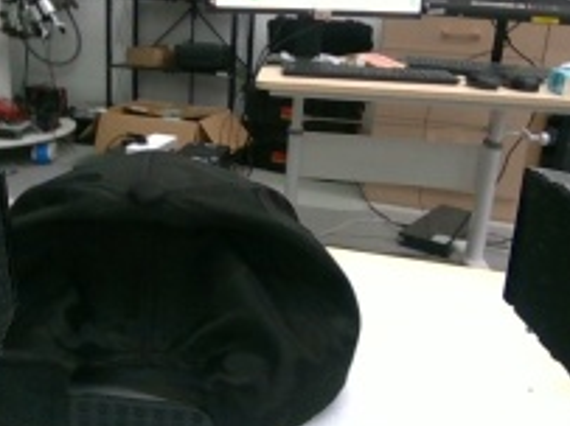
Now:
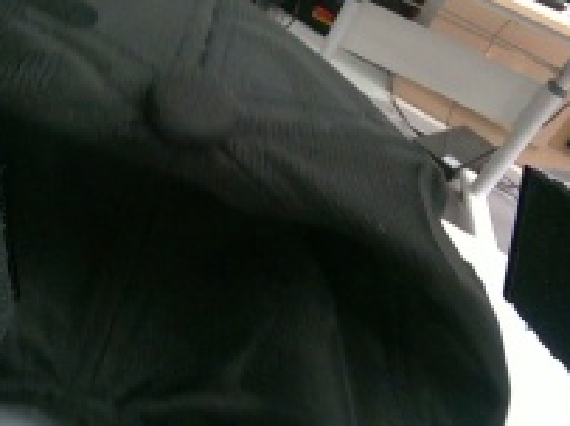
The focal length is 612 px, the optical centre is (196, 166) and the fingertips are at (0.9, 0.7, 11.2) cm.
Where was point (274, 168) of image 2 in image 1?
[188, 202]
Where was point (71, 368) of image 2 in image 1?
[139, 344]
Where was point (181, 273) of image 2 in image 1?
[174, 274]
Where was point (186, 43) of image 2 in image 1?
[140, 172]
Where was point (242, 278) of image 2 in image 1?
[201, 265]
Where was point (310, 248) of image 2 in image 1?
[224, 239]
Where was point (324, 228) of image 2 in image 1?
[223, 225]
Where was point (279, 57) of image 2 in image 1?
[182, 167]
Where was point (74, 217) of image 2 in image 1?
[118, 264]
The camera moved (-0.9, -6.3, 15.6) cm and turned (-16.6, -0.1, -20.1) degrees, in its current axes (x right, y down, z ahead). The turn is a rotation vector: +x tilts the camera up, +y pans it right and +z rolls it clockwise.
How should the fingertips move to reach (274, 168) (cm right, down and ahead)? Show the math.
Match in image 1: (188, 202)
Lens distortion: small
Without the rotation = (188, 202) rotated by (16.6, 0.1, 20.1) degrees = (208, 21)
Parallax in y = 21 - 168 = -147 px
Pixels from centre = 21 - 166 = -145 px
Depth = (focal length * move down - pixels from centre * move ahead) / parallax = (612 * (-6.3) - (-145) * 15.6) / (-147) = (-3855.6 - (-2262)) / (-147) = -1593.6 / (-147) = 10.8 cm
Right of the camera = (x - centre x) * depth / focal length = (274 - 196) * 10.8 / 612 = 1.4 cm
Down from the camera = (y - centre y) * depth / focal length = (168 - 166) * 10.8 / 612 = 0.0 cm
Offset = (right, down, depth) - fingertips = (1.4, 0.0, 10.8) - (0.9, 0.7, 11.2) = (0.5, -0.7, -0.4) cm
Between the fingers? yes
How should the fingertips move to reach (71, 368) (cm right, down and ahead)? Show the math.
Match in image 1: (139, 344)
Lens distortion: small
Without the rotation = (139, 344) rotated by (16.6, 0.1, 20.1) degrees = (117, 137)
Parallax in y = 137 - 368 = -231 px
Pixels from centre = 137 - 166 = -29 px
Depth = (focal length * move down - pixels from centre * move ahead) / parallax = (612 * (-6.3) - (-29) * 15.6) / (-231) = (-3855.6 - (-452.4)) / (-231) = -3403.2 / (-231) = 14.7 cm
Right of the camera = (x - centre x) * depth / focal length = (71 - 196) * 14.7 / 612 = -3.0 cm
Down from the camera = (y - centre y) * depth / focal length = (368 - 166) * 14.7 / 612 = 4.9 cm
Offset = (right, down, depth) - fingertips = (-3.0, 4.9, 14.7) - (0.9, 0.7, 11.2) = (-3.9, 4.2, 3.5) cm
Between the fingers? no
